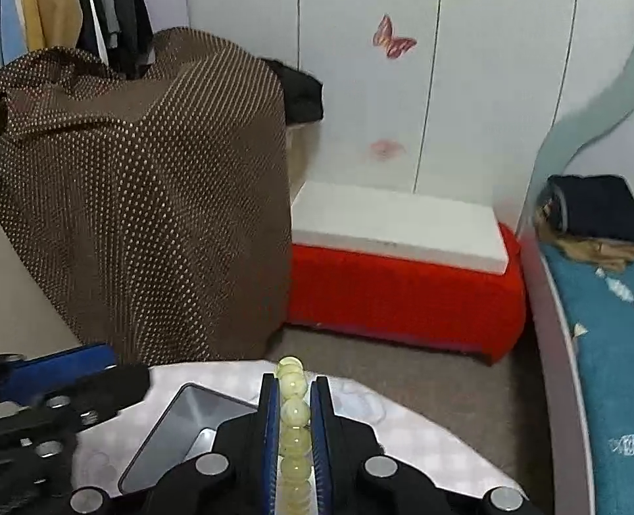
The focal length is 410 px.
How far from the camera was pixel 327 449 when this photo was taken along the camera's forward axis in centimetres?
8.0

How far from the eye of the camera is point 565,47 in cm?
90.2

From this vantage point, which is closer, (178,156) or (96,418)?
(96,418)

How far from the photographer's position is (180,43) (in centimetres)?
94.4

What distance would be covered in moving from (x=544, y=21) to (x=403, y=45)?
437mm

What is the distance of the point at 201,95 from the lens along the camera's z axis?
66.6cm

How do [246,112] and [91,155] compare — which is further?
[246,112]

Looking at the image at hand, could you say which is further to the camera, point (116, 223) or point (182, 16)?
point (182, 16)

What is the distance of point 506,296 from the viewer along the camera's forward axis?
1.027 meters

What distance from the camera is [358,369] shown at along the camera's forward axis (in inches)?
47.37

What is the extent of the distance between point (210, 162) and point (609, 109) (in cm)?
114.5

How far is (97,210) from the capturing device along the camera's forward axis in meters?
0.605

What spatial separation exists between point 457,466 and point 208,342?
1.731ft

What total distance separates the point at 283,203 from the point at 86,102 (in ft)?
1.719

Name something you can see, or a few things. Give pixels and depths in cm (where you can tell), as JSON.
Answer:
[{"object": "round pink-checked table", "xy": [430, 458], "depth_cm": 28.5}, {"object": "pale yellow bead bracelet", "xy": [294, 431]}, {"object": "shiny metal tray", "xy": [189, 424], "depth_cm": 27.3}]

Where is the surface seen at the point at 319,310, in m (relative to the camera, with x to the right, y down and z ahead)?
(0.009, 0.157, 1.201)

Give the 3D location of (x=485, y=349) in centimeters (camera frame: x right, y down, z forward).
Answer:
(52.7, 27.7, 116.4)

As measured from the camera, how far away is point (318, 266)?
1105mm
